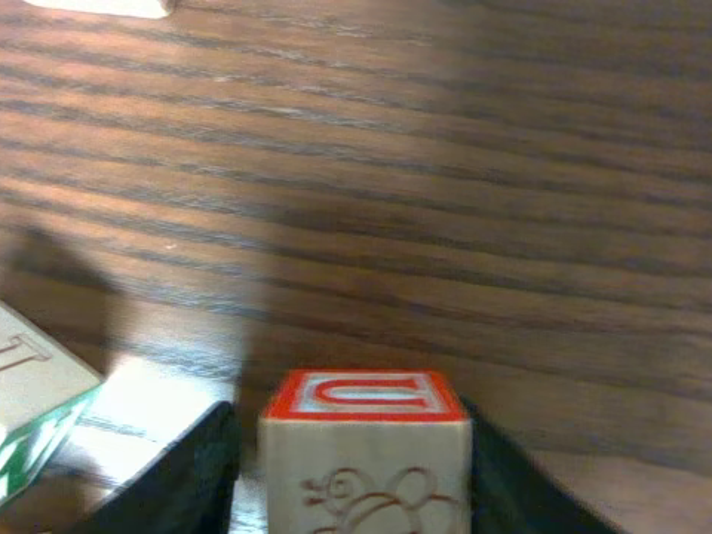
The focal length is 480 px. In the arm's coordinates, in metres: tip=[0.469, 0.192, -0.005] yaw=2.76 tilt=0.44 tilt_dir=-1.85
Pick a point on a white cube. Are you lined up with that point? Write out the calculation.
White cube: at (364, 429)
Going straight down, the gripper lands at: (331, 441)
Gap right in the picture ≈ 0.006 m
Gap up in the picture ≈ 0.011 m
Picture right, in the arm's axes = (cos(yaw), sin(yaw)) = (cos(2.76), sin(2.76)) = (-0.928, 0.372)
Picture up, in the arm's axes = (-sin(yaw), cos(yaw)) = (-0.372, -0.928)
Move = gap right × picture right + gap up × picture up = 0.006 × (-0.928, 0.372) + 0.011 × (-0.372, -0.928) = (-0.010, -0.008) m
Target = tip + move = (0.469, 0.192) + (-0.010, -0.008) = (0.459, 0.184) m
Distance to move = √((-0.010)² + (-0.008)²) = 0.013 m
Lined up (within 0.02 m)? 0.013 < 0.02, so yes
